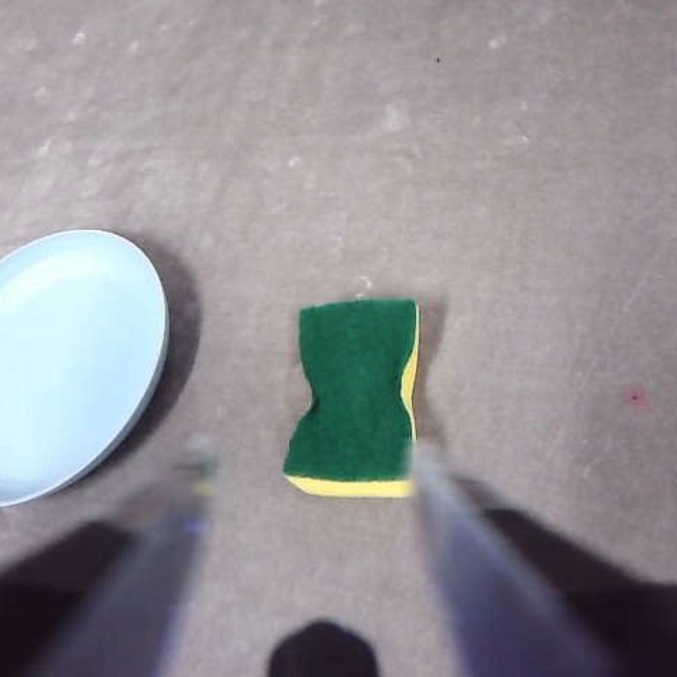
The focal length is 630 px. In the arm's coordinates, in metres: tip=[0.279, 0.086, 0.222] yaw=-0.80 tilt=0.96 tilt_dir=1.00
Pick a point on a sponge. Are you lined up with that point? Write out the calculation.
Sponge: at (350, 443)
Where the gripper would land if lowered straight down: (450, 630)
Error right in the picture ≈ -0.036 m
Error up in the picture ≈ 0.081 m
Picture right, in the arm's axes = (cos(yaw), sin(yaw)) = (cos(-0.80), sin(-0.80)) = (0.697, -0.717)
Picture up, in the arm's axes = (-sin(yaw), cos(yaw)) = (0.717, 0.697)
Move = error right × picture right + error up × picture up = -0.036 × (0.697, -0.717) + 0.081 × (0.717, 0.697) = (0.033, 0.082) m
New position = tip + move = (0.279, 0.086) + (0.033, 0.082) = (0.312, 0.168) m
Length of the move = √(0.033² + 0.082²) = 0.088 m
Lined up (within 0.02 m)? 0.088 ≥ 0.02, so no
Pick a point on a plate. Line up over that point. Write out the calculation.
Plate: at (40, 367)
Where the gripper would land if lowered straight down: (450, 630)
Error right in the picture ≈ -0.269 m
Error up in the picture ≈ 0.179 m
Picture right, in the arm's axes = (cos(yaw), sin(yaw)) = (cos(-0.80), sin(-0.80)) = (0.697, -0.717)
Picture up, in the arm's axes = (-sin(yaw), cos(yaw)) = (0.717, 0.697)
Move = error right × picture right + error up × picture up = -0.269 × (0.697, -0.717) + 0.179 × (0.717, 0.697) = (-0.059, 0.318) m
New position = tip + move = (0.279, 0.086) + (-0.059, 0.318) = (0.220, 0.404) m
Length of the move = √((-0.059)² + 0.318²) = 0.323 m
Lined up before the move (within 0.02 m)? 0.323 ≥ 0.02, so no
